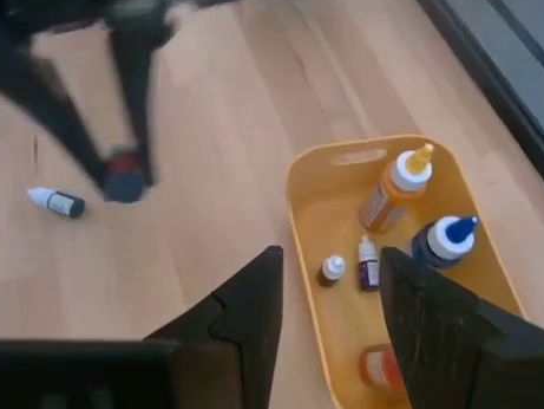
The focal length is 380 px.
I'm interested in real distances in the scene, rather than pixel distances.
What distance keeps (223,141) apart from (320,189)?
114 millimetres

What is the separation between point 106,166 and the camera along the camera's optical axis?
181mm

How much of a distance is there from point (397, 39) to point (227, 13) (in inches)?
8.31

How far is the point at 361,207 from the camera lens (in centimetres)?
35.7

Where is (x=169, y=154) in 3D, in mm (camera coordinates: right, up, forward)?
(-101, 50, 382)

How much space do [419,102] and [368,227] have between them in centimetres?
17.4

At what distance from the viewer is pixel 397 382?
239 millimetres

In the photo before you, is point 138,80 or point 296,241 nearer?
point 138,80

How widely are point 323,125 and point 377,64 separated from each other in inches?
4.47

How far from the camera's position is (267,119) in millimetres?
404

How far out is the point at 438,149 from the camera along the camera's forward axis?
12.17 inches

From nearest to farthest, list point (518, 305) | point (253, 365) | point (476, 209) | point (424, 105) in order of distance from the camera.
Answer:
point (253, 365) → point (518, 305) → point (476, 209) → point (424, 105)

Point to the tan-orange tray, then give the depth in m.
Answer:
[322,212], 0.362 m

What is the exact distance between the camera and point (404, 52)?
0.454m

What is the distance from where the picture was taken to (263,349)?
0.080 meters

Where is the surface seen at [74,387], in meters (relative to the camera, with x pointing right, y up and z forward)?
(-0.018, -0.017, 0.036)

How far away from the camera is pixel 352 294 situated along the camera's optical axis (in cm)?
33.0

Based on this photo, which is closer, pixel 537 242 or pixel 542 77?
pixel 537 242
